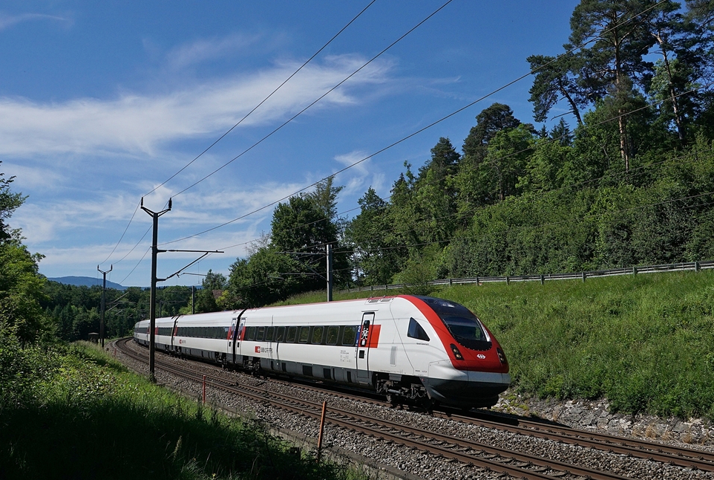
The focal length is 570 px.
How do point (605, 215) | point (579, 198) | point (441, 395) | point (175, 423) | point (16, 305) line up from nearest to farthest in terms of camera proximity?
point (175, 423) → point (441, 395) → point (16, 305) → point (605, 215) → point (579, 198)

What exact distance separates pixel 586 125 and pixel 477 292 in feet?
85.4

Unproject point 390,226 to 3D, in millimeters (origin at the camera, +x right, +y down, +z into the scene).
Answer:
(4255, -1772, 73457)

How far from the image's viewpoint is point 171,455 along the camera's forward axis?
8.61 metres

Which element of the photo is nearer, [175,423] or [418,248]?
[175,423]

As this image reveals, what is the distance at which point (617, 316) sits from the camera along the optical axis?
21.5 meters

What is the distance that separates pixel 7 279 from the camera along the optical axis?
29.0m

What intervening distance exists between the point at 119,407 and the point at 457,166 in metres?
69.7

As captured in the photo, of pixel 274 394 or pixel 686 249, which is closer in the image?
pixel 274 394

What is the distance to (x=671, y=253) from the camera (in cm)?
2967

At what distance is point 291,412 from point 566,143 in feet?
161

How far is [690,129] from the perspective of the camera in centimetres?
4626

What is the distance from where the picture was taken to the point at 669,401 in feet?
50.1

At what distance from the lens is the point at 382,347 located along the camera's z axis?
53.5 feet

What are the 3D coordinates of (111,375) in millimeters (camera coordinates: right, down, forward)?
(-7794, 4302, 18329)

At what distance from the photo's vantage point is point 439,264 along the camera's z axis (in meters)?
46.6

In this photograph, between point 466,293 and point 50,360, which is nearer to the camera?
point 50,360

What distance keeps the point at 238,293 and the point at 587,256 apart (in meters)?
45.3

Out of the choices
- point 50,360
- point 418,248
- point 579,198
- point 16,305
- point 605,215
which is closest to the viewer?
point 50,360

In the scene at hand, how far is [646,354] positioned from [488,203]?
157ft

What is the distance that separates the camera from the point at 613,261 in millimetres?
32021

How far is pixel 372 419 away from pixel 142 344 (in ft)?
164

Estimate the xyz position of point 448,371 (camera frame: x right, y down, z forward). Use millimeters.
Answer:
(2235, 3207, 14000)
